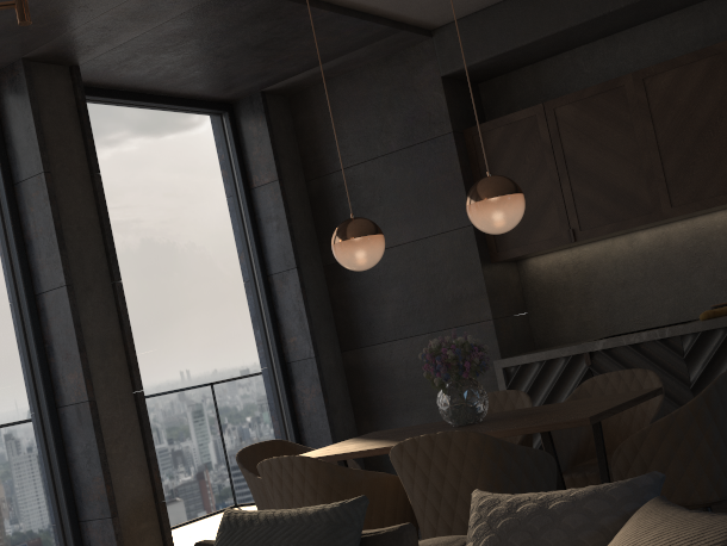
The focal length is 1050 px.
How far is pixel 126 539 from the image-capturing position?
17.6ft

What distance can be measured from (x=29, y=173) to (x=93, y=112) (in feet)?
2.76

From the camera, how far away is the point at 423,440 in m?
3.55

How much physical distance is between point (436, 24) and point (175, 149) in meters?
1.81

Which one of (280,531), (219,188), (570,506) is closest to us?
(570,506)

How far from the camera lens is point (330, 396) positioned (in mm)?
6983

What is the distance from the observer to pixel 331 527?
107 inches

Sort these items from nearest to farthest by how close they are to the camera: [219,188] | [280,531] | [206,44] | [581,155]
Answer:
[280,531], [206,44], [581,155], [219,188]

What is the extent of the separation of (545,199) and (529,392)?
3.86 ft

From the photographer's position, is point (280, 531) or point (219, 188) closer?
point (280, 531)

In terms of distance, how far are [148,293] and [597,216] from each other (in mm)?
2696

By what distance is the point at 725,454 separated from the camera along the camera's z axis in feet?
11.9

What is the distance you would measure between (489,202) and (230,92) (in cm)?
318

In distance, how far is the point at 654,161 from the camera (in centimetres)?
603

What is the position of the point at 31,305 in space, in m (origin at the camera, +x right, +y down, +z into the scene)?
(-1.73, 0.17, 5.48)

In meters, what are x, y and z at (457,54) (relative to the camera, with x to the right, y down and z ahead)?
(0.58, -1.35, 6.56)

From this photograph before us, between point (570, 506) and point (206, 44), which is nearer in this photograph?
point (570, 506)

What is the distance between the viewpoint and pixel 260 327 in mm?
6973

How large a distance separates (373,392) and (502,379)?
1036 mm

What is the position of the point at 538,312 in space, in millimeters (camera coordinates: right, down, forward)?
(1139, 262, 6870)

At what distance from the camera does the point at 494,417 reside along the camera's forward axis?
4.48 meters

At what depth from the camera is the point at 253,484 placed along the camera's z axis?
4768mm
